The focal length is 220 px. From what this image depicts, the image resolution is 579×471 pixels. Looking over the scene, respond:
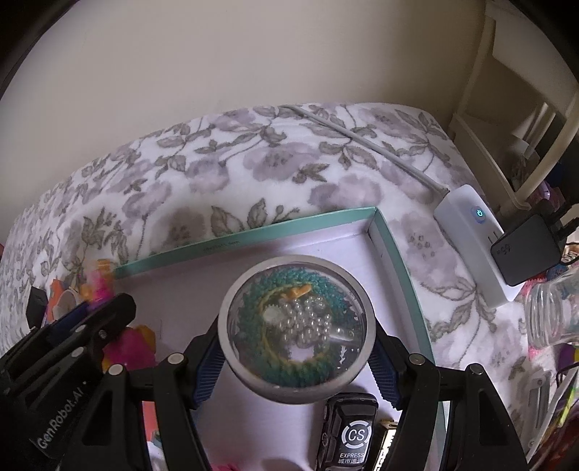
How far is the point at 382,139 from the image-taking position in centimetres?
22.8

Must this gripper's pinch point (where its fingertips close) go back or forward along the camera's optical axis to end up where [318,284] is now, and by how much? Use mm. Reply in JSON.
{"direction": "back", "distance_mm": 26}

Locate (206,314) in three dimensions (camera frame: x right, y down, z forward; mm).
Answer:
(-65, 44, 153)

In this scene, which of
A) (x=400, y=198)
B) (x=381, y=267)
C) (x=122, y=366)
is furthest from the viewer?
(x=400, y=198)

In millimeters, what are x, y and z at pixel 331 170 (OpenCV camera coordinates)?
(37, -84, 206)

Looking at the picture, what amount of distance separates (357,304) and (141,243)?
7.97 inches

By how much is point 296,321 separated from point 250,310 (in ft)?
0.070

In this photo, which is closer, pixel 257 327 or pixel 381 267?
pixel 257 327

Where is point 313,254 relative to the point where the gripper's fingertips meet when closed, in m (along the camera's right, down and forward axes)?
(0.014, -0.037, 0.038)

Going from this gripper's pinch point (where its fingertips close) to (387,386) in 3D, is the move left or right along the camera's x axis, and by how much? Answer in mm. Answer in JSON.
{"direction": "right", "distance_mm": 37}

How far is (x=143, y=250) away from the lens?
0.591 feet

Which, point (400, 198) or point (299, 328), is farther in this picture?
point (400, 198)

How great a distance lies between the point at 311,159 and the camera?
0.213m

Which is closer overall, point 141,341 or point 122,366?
point 122,366

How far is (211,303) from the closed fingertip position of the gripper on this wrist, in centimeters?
6.8

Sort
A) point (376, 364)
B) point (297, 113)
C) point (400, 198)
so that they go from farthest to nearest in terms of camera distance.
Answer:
point (297, 113)
point (400, 198)
point (376, 364)

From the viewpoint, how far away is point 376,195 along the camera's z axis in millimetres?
192

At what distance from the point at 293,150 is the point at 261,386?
0.711 ft

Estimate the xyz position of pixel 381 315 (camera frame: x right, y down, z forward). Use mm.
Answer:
(63, 43, 148)

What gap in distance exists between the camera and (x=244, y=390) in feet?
0.426

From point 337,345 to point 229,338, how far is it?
0.150 feet

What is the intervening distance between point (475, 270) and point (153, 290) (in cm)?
28.3

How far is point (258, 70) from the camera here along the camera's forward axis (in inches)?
8.98

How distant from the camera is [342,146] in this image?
221 mm

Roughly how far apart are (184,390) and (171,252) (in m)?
0.110

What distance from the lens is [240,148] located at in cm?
22.7

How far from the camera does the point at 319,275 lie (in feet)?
0.347
